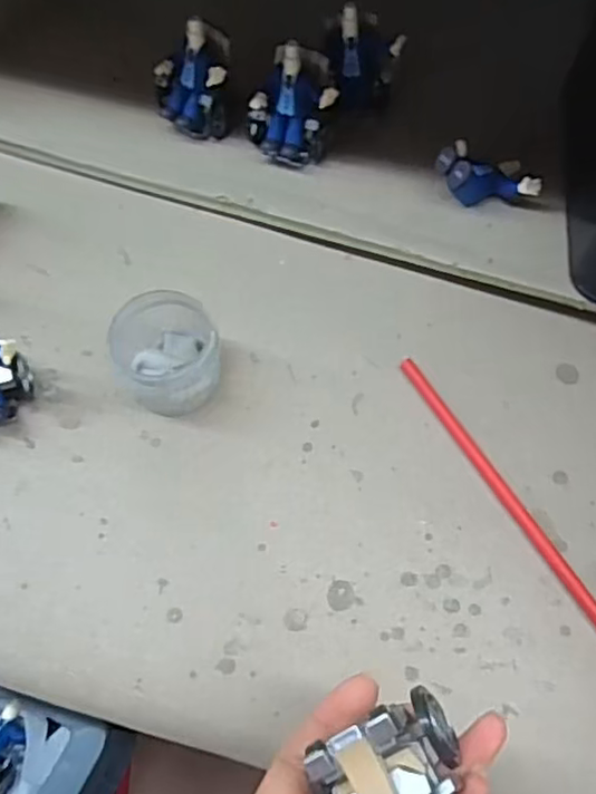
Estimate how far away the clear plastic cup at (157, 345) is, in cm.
38.0
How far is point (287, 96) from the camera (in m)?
0.40
